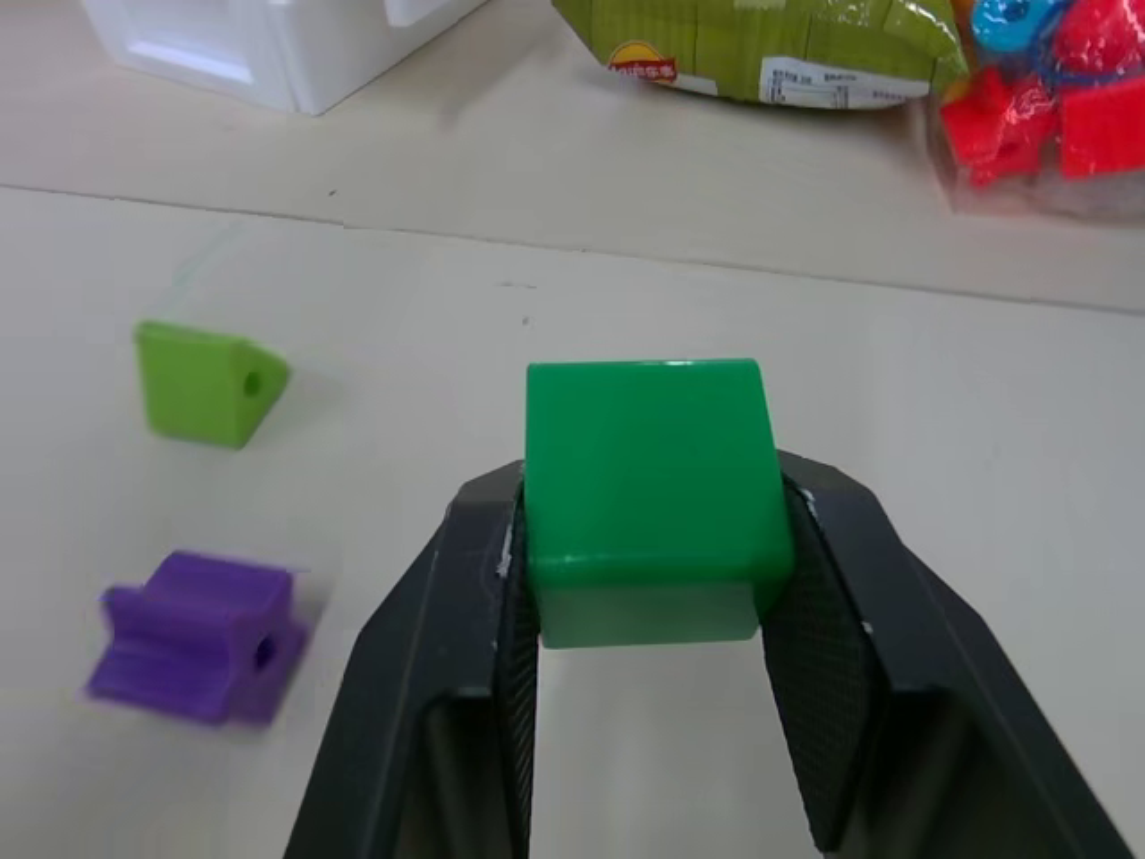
Question: Setting something down next to the dark green block @ x=653, y=487 but not between the purple block @ x=208, y=643 and the dark green block @ x=653, y=487, which side of the dark green block @ x=653, y=487 should it go, left or right?
Answer: right

Question: If the dark green block @ x=653, y=487 drifted to the right in the image, would it gain clearance from the light green block @ x=212, y=385?
Answer: yes

Question: Would the purple block @ x=208, y=643 appear on the right or left if this photo were shown unmirrored?
Answer: left

